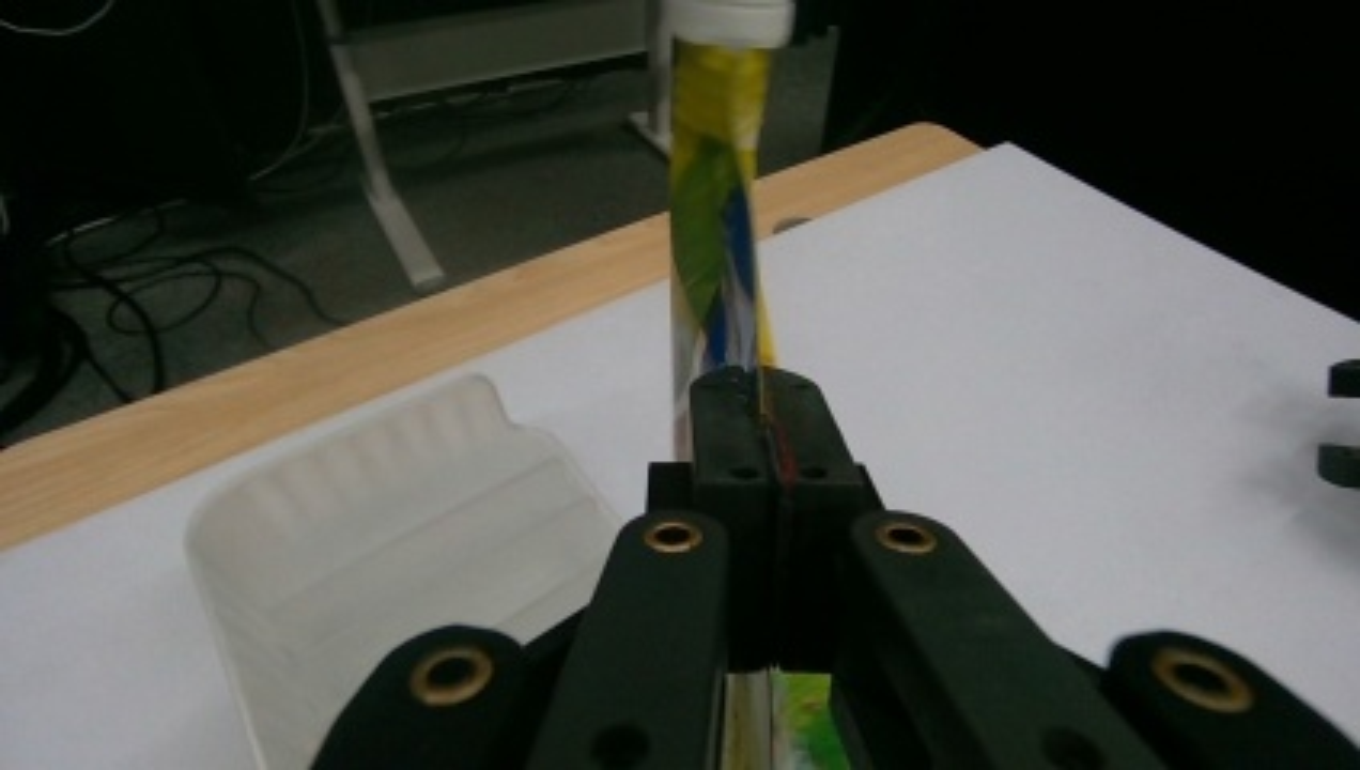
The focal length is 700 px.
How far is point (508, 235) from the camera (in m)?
1.568
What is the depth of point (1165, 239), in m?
0.547
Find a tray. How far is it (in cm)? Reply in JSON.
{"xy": [399, 530], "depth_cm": 30.7}
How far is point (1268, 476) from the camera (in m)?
0.393
